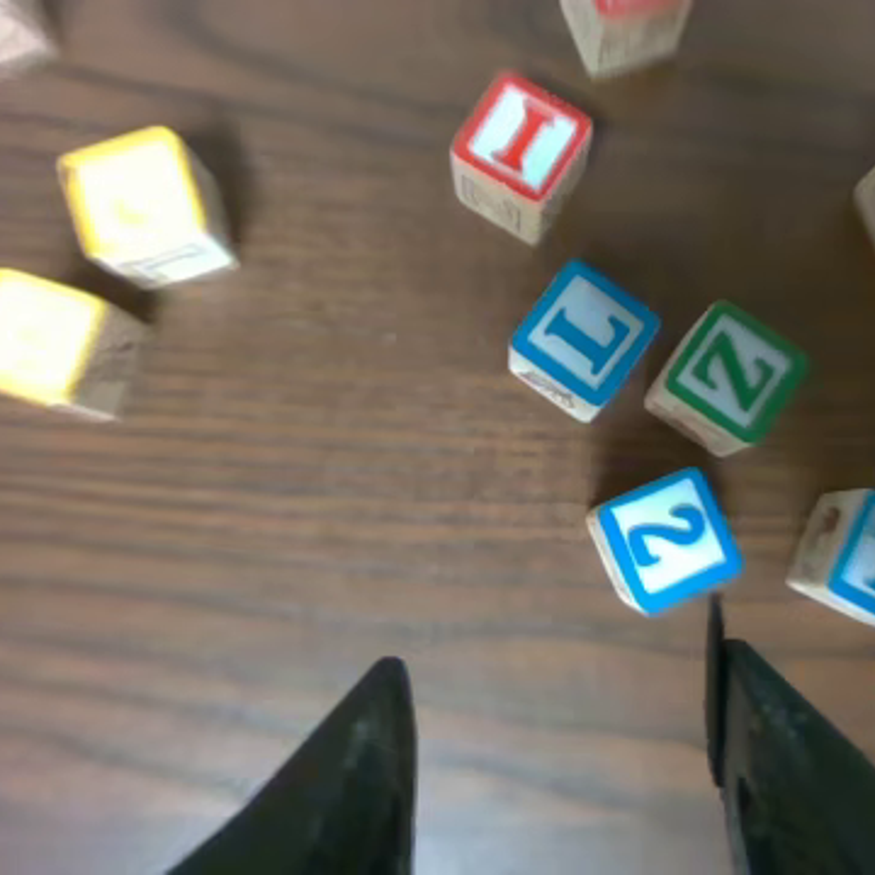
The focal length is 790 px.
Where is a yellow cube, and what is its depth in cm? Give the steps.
Location: (144, 198)
Endpoints: (124, 138), (170, 284)
Span in pixels = sqrt((170 - 124)^2 + (284 - 138)^2) = 153 px
True span: about 4.0 cm
Depth = focal length * true span / span in pixels = 790 * 4.0 / 153 = 20.7 cm
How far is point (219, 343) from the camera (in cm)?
23.3
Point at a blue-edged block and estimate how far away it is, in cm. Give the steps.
Location: (667, 548)
Endpoints: (608, 568), (722, 518)
Span in pixels = sqrt((722 - 608)^2 + (568 - 518)^2) = 124 px
True span: about 3.2 cm
Depth = focal length * true span / span in pixels = 790 * 3.2 / 124 = 20.4 cm
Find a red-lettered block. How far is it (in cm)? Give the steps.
Location: (521, 144)
Endpoints: (484, 213), (553, 98)
Span in pixels = sqrt((553 - 484)^2 + (213 - 98)^2) = 134 px
True span: about 3.7 cm
Depth = focal length * true span / span in pixels = 790 * 3.7 / 134 = 21.8 cm
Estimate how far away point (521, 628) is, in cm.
22.7
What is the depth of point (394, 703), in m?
0.082
